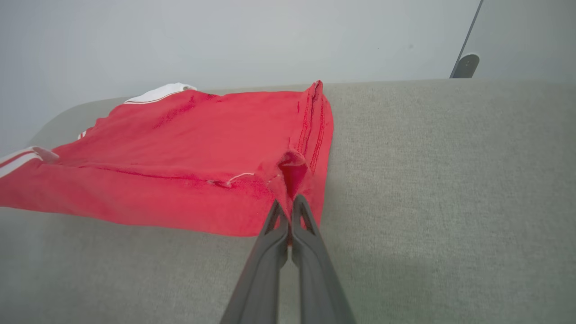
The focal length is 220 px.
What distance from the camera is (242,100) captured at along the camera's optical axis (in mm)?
356

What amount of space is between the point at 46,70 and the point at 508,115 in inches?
43.52

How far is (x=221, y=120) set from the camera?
0.326 metres

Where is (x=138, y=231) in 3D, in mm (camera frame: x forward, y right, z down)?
(259, -175, 84)

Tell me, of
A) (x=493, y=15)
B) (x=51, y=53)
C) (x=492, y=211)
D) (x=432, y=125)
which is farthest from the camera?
(x=51, y=53)

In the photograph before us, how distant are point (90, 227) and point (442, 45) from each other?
2.241ft

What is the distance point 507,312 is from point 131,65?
0.841 m

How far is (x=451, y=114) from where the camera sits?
0.279 meters

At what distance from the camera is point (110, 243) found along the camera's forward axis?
260 mm

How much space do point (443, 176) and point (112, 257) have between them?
14.89 inches

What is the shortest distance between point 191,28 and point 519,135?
619 millimetres

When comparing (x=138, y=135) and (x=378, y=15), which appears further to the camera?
(x=378, y=15)

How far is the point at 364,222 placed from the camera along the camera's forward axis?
215 millimetres

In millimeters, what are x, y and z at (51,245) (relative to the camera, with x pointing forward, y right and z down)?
(282, -315, 114)

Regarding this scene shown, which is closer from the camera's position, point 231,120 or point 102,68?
point 231,120

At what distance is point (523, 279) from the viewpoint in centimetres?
16.7

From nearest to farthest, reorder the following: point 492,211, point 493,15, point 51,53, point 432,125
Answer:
point 492,211 → point 432,125 → point 493,15 → point 51,53

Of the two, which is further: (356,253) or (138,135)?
(138,135)

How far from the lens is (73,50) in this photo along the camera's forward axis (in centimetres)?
58.2

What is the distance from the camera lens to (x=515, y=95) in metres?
0.285

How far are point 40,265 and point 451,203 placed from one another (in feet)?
1.621

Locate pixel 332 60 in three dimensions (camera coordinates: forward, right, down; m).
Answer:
(0.512, 0.107, -0.233)

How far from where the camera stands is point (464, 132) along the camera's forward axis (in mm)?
259
